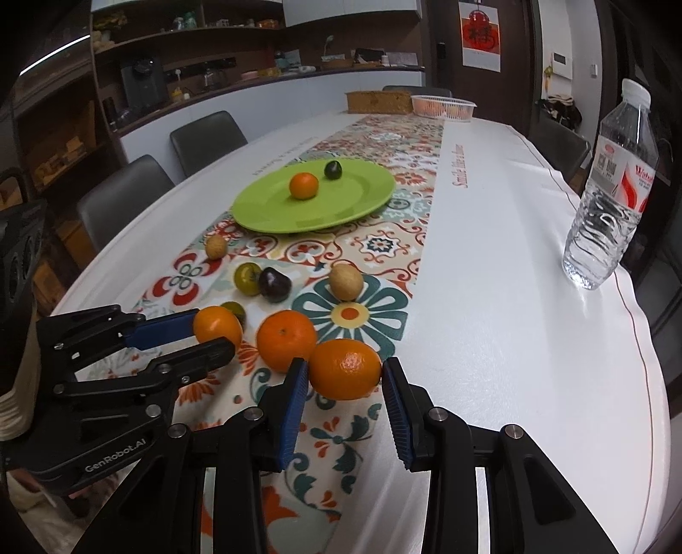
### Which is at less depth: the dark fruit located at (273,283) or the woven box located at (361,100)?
the dark fruit

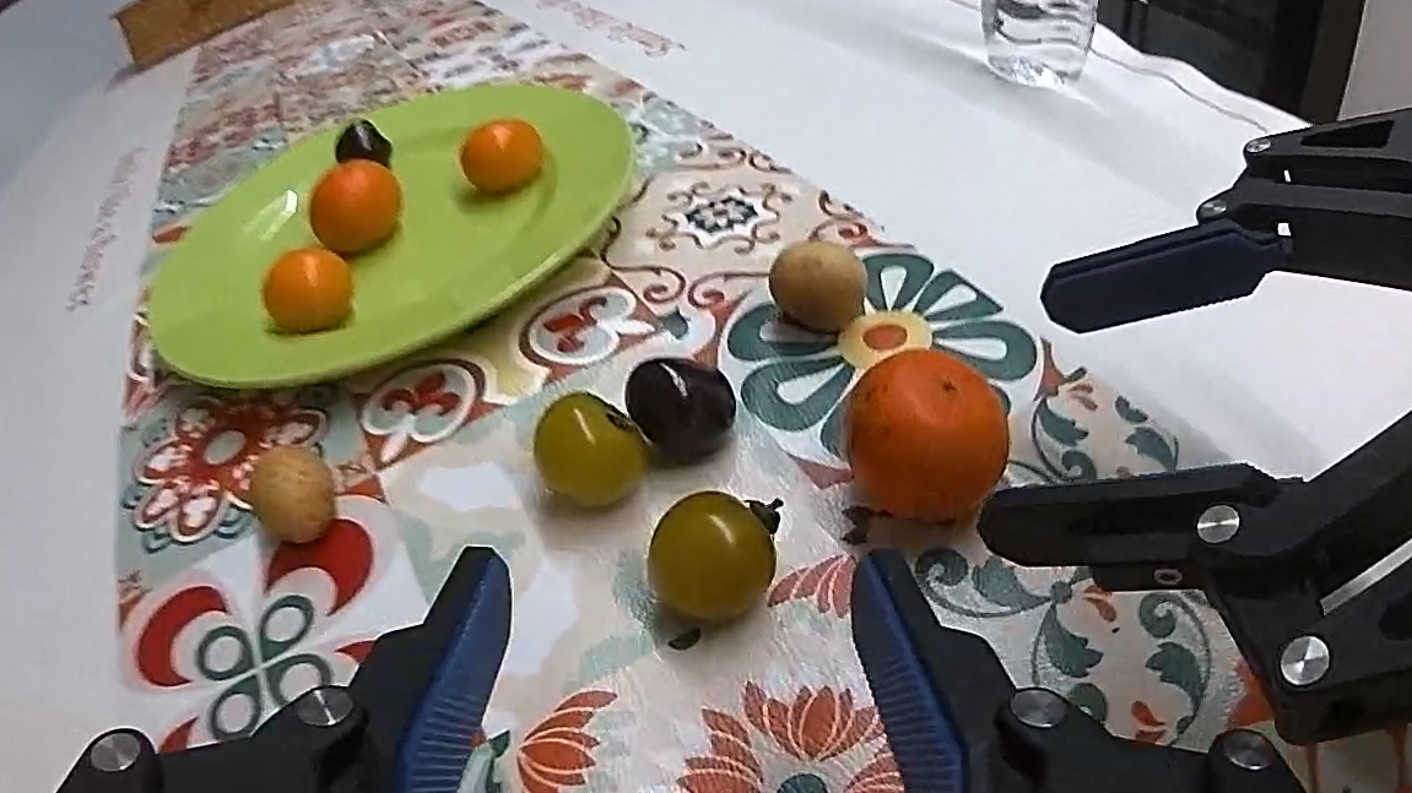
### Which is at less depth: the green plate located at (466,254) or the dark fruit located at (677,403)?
the dark fruit

